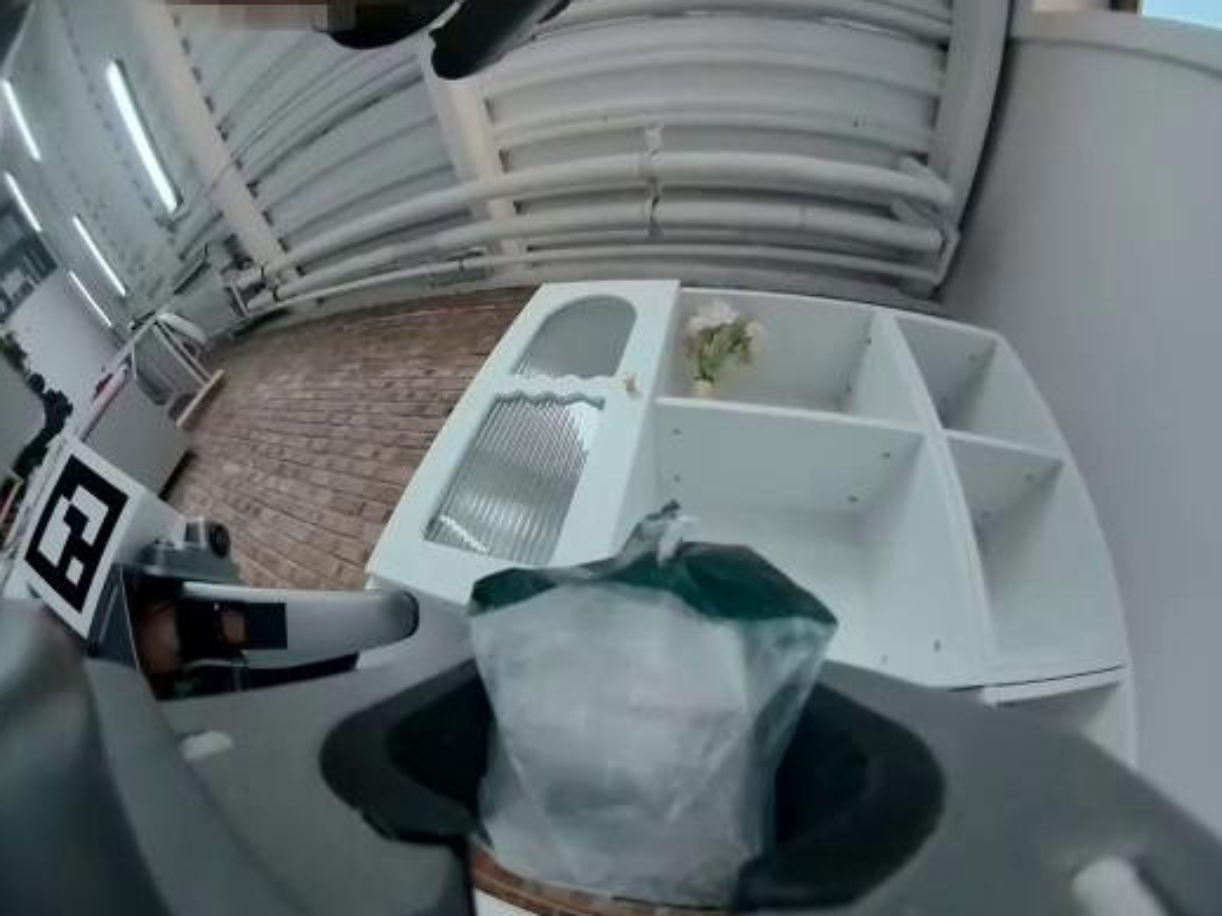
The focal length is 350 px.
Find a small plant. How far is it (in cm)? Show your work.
Pixel: (724, 337)
Edges: (690, 359), (749, 320)
Apparent size = sqrt((749 - 690)^2 + (359 - 320)^2) = 71 px
Real size ≈ 13.9 cm
Distance from the camera = focal length * real size / apparent size = 350 * 13.9 / 71 = 68.5 cm
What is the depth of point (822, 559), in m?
0.596
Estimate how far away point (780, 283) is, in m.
1.335
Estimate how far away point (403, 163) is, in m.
1.441
